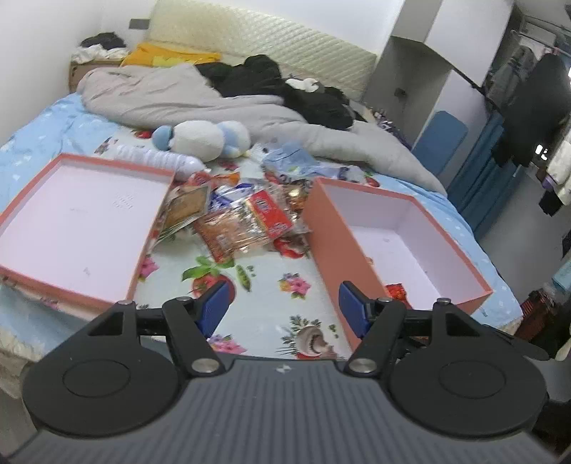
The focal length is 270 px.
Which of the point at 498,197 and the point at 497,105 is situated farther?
the point at 498,197

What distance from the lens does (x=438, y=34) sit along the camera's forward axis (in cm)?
128.2

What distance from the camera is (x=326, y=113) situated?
0.971m

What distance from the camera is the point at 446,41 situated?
4.309ft

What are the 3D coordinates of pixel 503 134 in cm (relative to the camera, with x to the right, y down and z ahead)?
(127.2, -52.0, 109.6)

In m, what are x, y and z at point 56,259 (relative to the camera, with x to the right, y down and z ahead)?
(-0.356, 0.056, 0.300)

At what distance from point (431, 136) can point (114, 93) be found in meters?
2.043

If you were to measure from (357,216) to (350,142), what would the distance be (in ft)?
1.347

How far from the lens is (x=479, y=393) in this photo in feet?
0.131

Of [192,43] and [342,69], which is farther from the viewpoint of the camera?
[342,69]

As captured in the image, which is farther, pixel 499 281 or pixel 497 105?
pixel 497 105

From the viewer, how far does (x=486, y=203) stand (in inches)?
75.38

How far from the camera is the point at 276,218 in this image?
49.4 centimetres

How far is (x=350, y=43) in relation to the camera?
1757 millimetres

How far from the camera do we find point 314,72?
1.824 meters

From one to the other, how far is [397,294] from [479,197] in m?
2.209

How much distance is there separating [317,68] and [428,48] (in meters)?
0.878

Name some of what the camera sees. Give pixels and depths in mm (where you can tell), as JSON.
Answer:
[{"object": "deep pink box", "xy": [403, 236], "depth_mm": 668}, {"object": "plush toy", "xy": [203, 137], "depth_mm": 566}, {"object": "shallow pink lid", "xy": [79, 218], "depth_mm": 378}, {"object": "plastic water bottle", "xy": [157, 159]}, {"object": "grey quilt", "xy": [200, 96]}, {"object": "wardrobe", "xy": [421, 79], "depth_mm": 1821}]
